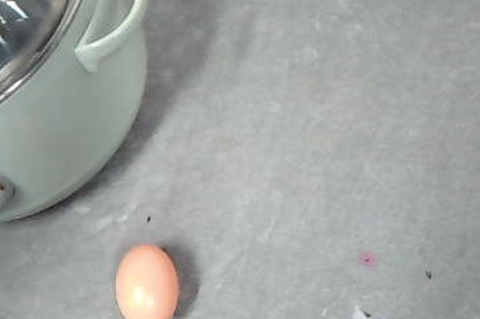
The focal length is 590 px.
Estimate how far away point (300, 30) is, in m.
0.475
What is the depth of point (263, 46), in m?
0.480
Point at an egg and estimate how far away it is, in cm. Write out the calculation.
Position in the image: (145, 281)
Opposite edges: (116, 288), (178, 288)
Span in pixels = 178 − 116 = 62 px
Physical span ≈ 4.1 cm
Depth = focal length × physical span ÷ span in pixels = 590 × 4.1 ÷ 62 = 39.0 cm
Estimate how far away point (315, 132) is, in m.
0.434
